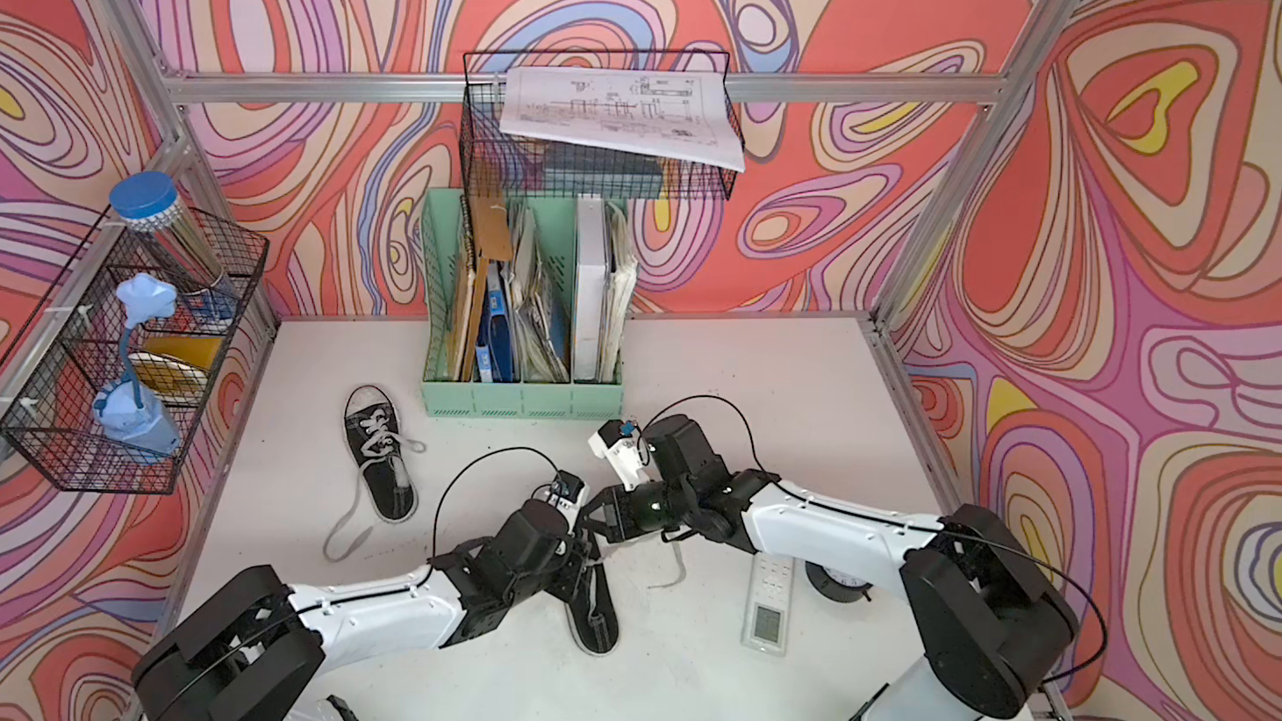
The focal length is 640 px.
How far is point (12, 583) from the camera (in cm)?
67.6
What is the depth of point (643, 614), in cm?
87.7
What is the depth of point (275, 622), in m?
0.484
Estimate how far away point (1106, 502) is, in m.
0.768
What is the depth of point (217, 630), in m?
0.458
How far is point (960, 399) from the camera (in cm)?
104.5
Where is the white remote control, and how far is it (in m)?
(766, 612), 0.861 m
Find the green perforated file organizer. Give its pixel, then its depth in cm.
(550, 220), 108.0 cm
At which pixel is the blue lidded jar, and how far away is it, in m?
(148, 204), 0.702 m
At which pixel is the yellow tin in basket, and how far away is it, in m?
(166, 364), 0.714 m
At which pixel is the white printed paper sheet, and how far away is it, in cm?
(688, 114), 85.1 cm
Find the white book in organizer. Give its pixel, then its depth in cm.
(589, 248), 94.6 cm
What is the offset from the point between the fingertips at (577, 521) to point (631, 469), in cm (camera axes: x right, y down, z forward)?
6.5, -7.7, -5.4
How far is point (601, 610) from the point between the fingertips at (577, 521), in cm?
11.9
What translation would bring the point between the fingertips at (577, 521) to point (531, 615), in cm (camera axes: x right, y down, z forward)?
-6.3, 13.1, 1.5
